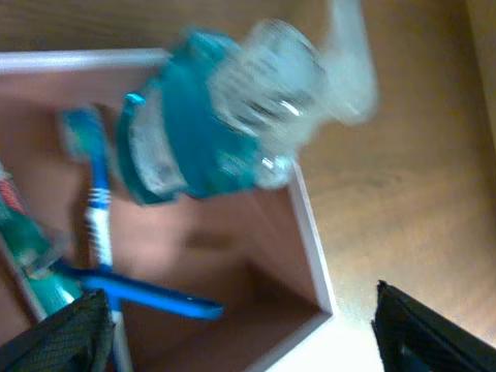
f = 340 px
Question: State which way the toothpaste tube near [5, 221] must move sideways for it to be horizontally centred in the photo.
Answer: right

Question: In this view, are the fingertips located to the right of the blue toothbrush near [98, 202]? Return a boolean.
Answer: true

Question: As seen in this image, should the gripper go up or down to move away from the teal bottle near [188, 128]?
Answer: down

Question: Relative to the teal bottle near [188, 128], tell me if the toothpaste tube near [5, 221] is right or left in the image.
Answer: left

